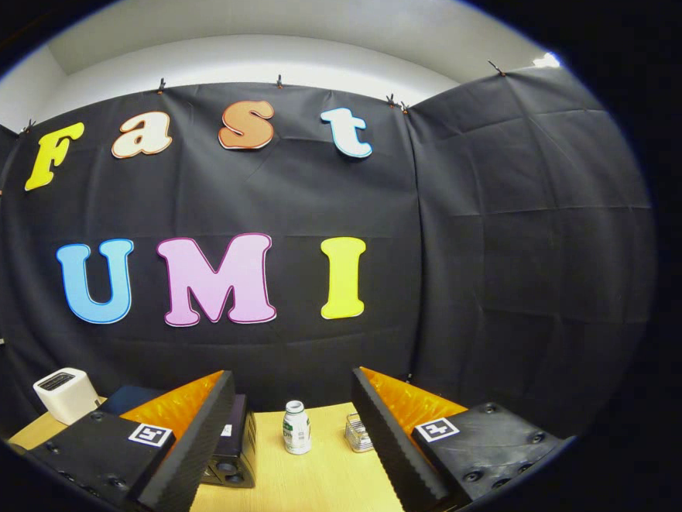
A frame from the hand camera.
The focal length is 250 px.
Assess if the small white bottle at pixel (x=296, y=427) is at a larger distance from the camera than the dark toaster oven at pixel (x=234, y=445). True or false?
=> True.
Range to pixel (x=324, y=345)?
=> 84 centimeters.
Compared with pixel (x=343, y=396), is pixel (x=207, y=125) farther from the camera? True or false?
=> False.
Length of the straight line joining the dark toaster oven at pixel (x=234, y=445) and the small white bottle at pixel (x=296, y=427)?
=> 17 centimeters.
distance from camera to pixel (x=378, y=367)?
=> 93 centimeters.
